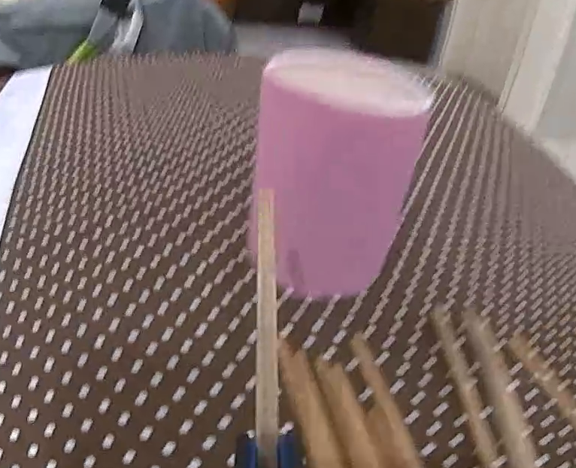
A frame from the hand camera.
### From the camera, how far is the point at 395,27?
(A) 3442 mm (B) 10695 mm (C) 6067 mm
(A) 3442 mm

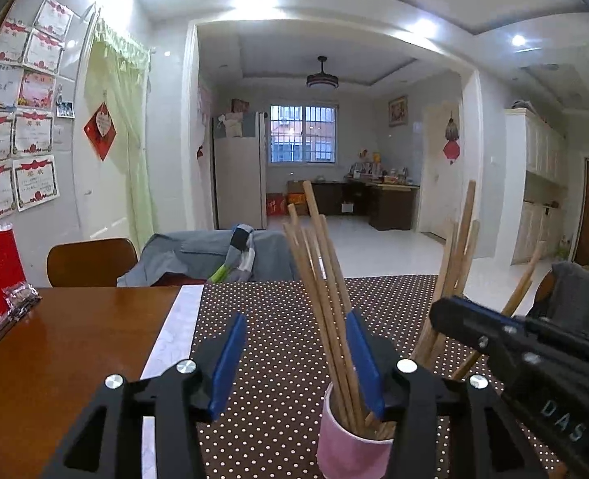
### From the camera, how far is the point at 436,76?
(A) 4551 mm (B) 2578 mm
(B) 2578 mm

